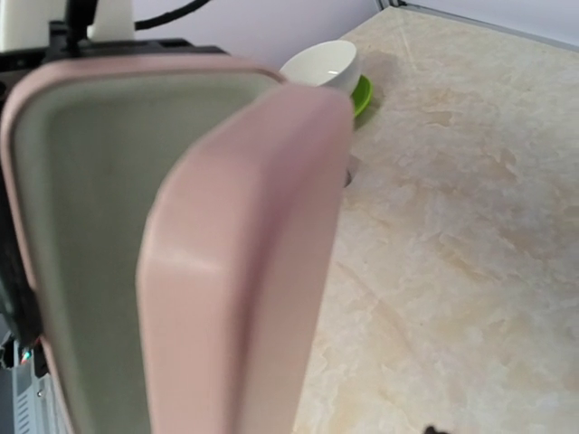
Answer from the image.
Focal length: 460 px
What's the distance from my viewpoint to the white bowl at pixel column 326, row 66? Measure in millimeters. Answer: 646 millimeters
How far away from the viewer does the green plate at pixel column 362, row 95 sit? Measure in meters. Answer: 0.609 meters
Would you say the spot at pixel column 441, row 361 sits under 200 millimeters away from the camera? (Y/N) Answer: N
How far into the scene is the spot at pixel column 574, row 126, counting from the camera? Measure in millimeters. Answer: 434 millimeters
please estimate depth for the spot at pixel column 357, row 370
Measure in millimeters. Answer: 370 millimeters
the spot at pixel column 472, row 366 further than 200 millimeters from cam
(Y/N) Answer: Y
